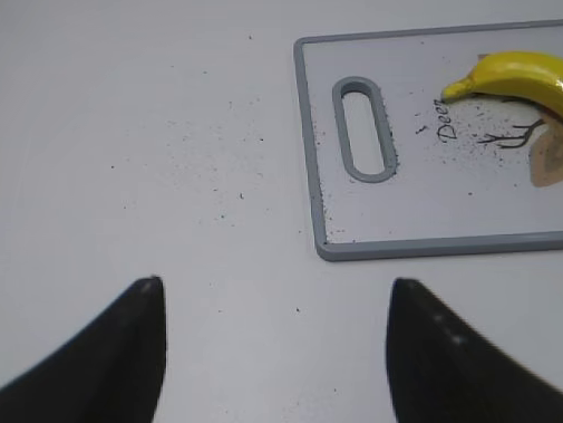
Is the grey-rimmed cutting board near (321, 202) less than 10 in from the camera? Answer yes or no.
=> no
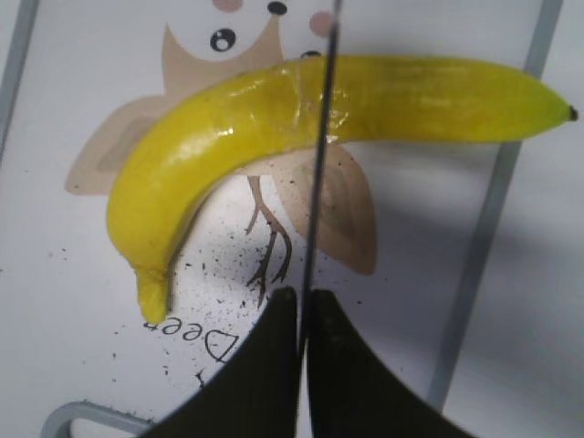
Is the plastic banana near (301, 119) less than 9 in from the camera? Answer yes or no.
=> yes
